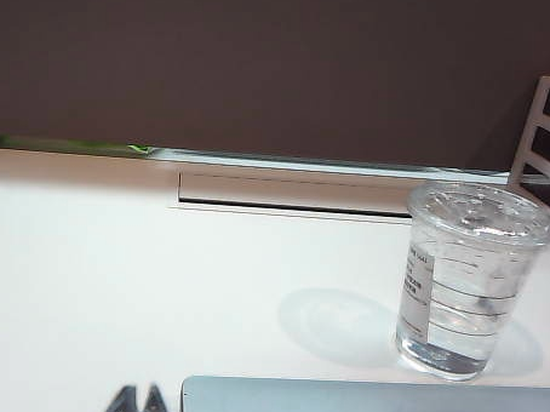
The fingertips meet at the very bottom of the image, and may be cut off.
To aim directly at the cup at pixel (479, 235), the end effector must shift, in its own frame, down.
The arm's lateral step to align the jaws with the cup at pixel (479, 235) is 18.2 centimetres to the right.
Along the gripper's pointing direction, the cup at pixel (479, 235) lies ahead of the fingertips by 22.0 centimetres.
